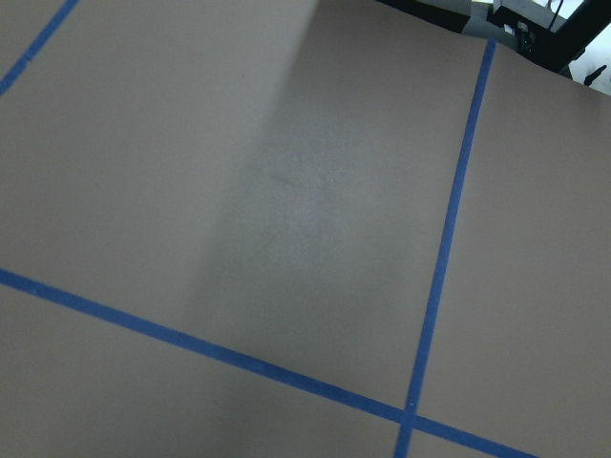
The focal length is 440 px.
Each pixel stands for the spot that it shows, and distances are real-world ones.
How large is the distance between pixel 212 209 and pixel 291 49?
0.19 metres

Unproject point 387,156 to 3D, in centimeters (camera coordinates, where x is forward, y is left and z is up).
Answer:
(41.0, -7.5, 6.6)

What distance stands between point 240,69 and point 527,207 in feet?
0.99

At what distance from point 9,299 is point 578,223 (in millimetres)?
486

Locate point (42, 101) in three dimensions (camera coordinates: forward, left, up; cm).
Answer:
(36.9, 22.1, 10.6)

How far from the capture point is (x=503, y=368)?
35.8cm

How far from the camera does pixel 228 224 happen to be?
0.36m

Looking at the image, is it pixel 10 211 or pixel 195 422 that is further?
pixel 10 211

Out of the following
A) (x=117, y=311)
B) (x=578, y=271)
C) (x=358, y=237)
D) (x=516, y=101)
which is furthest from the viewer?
(x=516, y=101)

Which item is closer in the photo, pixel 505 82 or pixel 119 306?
pixel 119 306

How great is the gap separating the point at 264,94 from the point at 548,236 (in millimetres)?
295

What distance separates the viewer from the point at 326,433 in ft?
1.04

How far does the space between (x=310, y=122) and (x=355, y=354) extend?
209mm

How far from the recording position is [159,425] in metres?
0.30

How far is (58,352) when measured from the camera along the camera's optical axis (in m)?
0.31

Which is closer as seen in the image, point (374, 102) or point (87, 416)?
point (87, 416)

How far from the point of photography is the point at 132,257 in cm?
33.7

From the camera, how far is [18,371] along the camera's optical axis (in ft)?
0.97

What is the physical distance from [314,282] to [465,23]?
1.156 ft

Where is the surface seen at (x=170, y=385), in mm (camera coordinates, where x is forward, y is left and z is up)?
(311, 96, -111)

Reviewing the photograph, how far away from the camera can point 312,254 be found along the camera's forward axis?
364mm

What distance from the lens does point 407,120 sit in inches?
16.89

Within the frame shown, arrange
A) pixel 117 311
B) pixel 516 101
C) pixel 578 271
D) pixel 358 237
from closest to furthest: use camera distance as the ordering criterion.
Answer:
pixel 117 311, pixel 358 237, pixel 578 271, pixel 516 101
